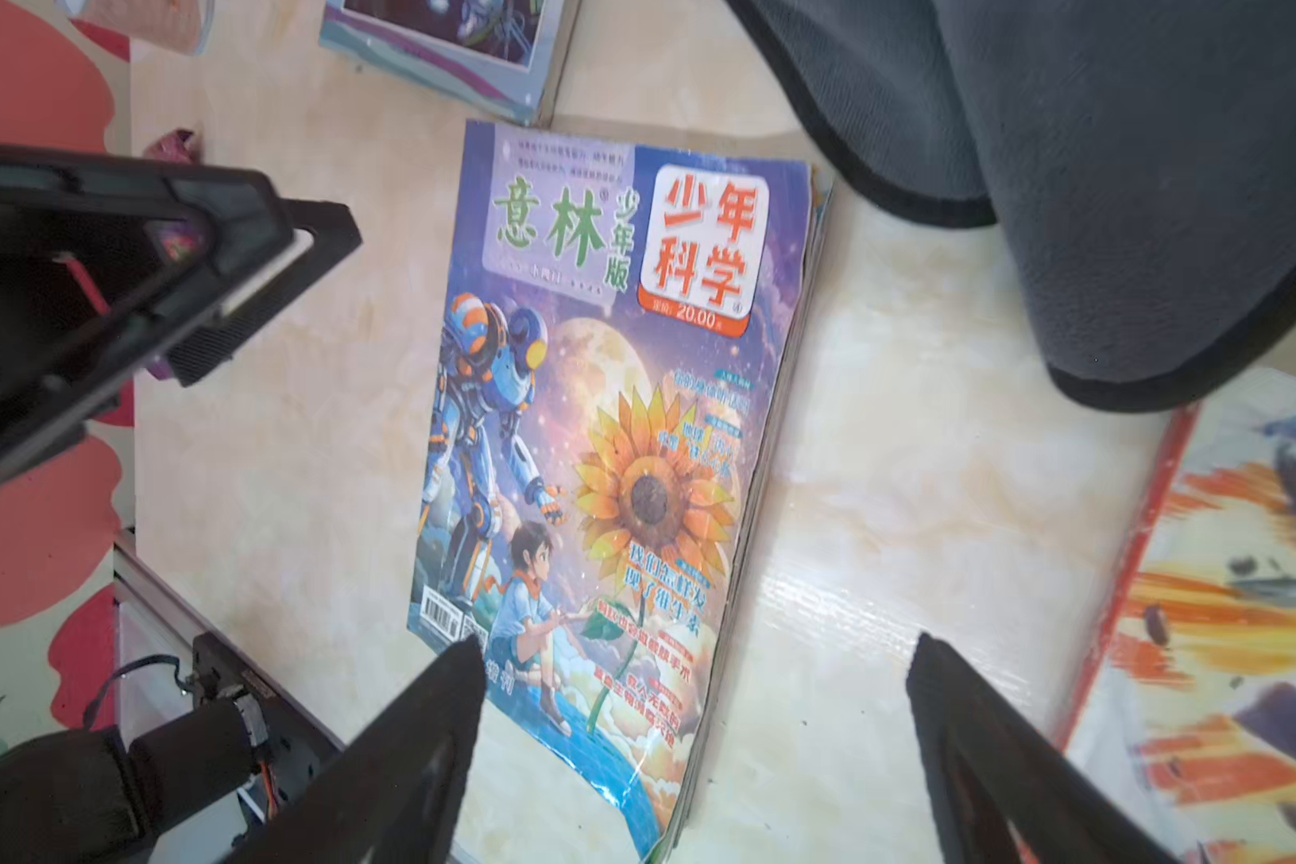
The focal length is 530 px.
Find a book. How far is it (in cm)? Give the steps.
Position in the image: (632, 259)
Edge pixels: (565, 761), (649, 147)
Apparent size = √((649 − 565)² + (761 − 147)²) = 620 px
Actual size ≈ 26.1 cm
Distance from the camera = focal length × actual size ÷ apparent size = 530 × 26.1 ÷ 620 = 22.3 cm
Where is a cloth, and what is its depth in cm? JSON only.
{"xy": [1157, 83], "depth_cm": 12.8}
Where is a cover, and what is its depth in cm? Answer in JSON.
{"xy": [452, 7], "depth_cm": 26.7}
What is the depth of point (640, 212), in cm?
21.6
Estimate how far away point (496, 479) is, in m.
0.27
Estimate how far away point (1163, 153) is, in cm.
13.0
